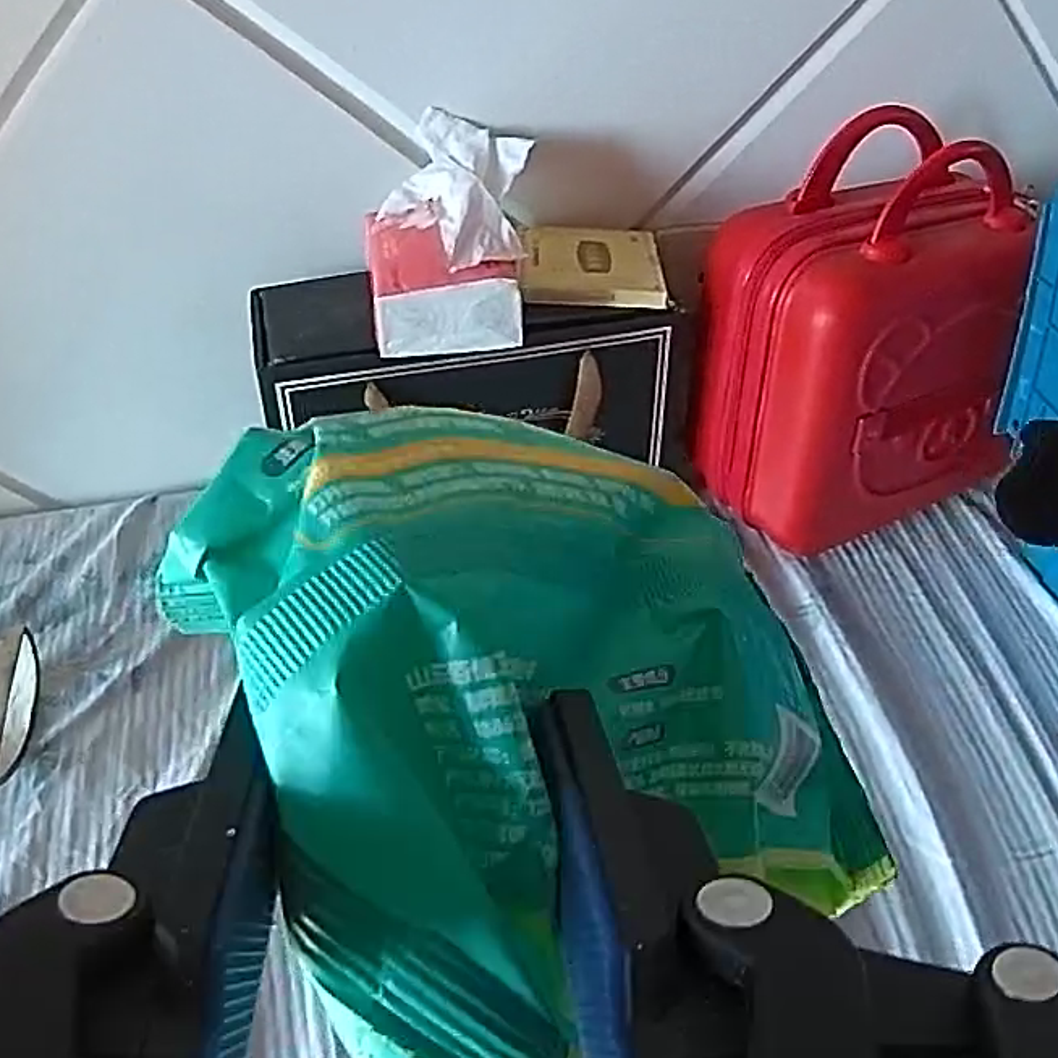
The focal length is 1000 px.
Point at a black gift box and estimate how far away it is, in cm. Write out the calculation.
Pixel: (313, 351)
Edge pixels: (251, 353), (686, 379)
Span in the image = √((686 - 251)² + (379 - 353)²) = 436 px
Real span ≈ 29.2 cm
Distance from the camera = focal length · real span / span in the image = 1000 · 29.2 / 436 = 67.0 cm
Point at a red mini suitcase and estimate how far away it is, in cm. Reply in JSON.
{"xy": [851, 377], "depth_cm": 57.3}
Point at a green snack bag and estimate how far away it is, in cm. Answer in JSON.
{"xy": [490, 660], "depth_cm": 10.6}
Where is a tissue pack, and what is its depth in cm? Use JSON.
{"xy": [439, 272], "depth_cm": 57.5}
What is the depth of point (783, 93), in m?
0.674
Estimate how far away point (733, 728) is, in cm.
12.8
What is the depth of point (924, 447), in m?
0.642
